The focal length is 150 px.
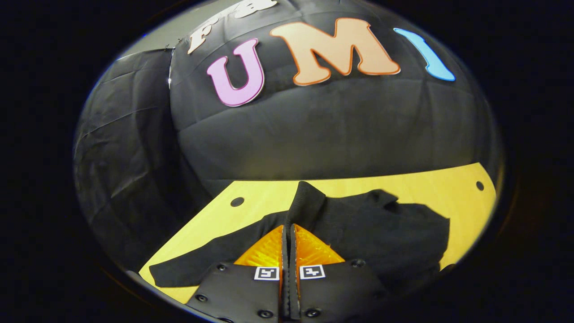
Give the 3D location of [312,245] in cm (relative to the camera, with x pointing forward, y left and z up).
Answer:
(9.5, -2.2, -5.8)

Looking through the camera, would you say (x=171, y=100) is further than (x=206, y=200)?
No

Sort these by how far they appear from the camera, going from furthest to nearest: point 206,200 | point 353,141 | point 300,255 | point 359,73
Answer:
point 206,200
point 353,141
point 359,73
point 300,255

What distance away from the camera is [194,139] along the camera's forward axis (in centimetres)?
61.3

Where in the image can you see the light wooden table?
[430,184]

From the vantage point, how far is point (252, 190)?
50.4 centimetres

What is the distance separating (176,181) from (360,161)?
0.980 metres

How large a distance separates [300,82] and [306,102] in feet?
0.241

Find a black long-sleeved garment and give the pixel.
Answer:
(385, 233)

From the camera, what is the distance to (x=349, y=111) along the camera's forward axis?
0.357 m

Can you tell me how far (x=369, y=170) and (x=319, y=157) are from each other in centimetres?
18.1

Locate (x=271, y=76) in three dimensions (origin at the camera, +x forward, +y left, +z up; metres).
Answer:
(0.355, 0.032, 0.341)

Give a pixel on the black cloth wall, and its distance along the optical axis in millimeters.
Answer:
(323, 130), 422 millimeters

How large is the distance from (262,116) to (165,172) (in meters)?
0.700

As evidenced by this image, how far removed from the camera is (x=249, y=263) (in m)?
0.070

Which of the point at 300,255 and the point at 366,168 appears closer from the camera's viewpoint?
the point at 300,255

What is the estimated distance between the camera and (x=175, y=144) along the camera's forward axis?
2.338 feet

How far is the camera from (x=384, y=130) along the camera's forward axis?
34.8cm

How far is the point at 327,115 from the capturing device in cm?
38.7

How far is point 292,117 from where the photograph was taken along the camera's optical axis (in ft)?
1.386
